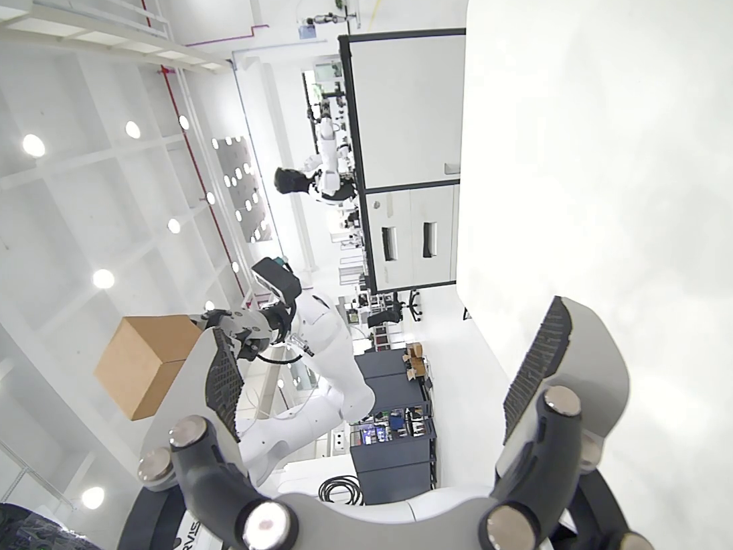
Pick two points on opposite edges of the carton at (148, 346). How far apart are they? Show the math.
Physical span ≈ 11.0 cm
Edge pixels: (116, 404), (167, 315)
Apparent span = √((167 - 116)² + (404 - 315)²) = 103 px
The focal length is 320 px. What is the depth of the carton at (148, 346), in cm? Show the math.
Depth = focal length · physical span / apparent span = 320 · 11.0 / 103 = 34.2 cm
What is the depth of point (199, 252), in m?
5.140
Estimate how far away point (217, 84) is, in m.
5.117
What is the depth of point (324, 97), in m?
4.729
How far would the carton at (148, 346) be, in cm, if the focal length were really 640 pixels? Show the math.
Depth = focal length · physical span / apparent span = 640 · 11.0 / 103 = 68.3 cm
